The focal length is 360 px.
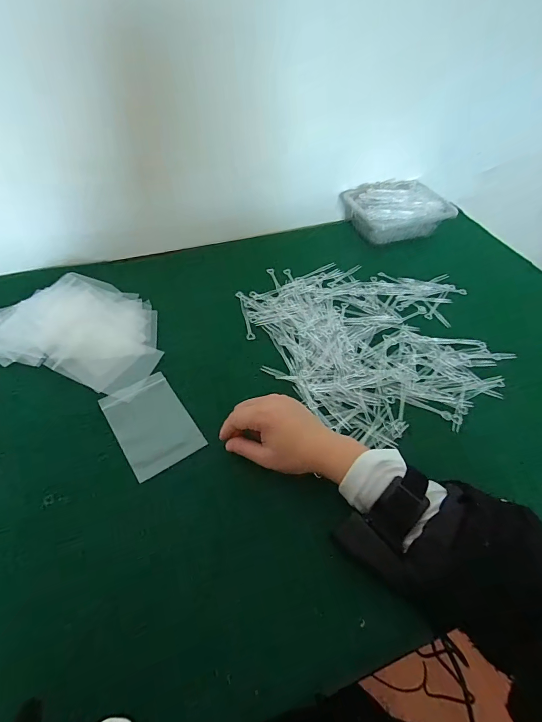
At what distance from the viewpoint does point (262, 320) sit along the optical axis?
20.86 inches

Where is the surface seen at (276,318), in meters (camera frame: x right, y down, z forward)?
(0.008, -0.063, 0.532)

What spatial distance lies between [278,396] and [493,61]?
60.17 inches

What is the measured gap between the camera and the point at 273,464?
14.02 inches

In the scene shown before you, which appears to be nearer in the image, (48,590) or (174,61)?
(48,590)

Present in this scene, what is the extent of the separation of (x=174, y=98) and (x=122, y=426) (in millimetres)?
802

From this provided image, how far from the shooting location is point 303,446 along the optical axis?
1.155 ft

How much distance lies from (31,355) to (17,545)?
222mm

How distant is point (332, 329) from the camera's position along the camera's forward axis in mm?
517

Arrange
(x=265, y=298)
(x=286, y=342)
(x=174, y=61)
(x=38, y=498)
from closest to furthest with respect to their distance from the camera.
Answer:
(x=38, y=498), (x=286, y=342), (x=265, y=298), (x=174, y=61)

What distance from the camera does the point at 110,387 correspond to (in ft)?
1.475

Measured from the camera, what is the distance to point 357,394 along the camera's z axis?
0.451 metres

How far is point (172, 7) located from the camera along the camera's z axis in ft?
2.511

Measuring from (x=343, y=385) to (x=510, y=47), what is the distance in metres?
1.445

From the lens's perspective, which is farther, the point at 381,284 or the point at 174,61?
the point at 174,61

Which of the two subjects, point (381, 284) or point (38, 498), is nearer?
point (38, 498)

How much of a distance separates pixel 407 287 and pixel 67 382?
507mm

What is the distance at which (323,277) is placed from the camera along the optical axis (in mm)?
598

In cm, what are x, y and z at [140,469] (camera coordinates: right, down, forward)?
(-13.8, 11.5, 38.5)

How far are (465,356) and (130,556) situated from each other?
1.542 feet

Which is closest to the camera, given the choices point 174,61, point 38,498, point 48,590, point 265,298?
point 48,590

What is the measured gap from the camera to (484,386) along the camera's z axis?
0.469m

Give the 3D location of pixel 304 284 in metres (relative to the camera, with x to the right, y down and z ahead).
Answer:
(0.053, -0.122, 0.582)
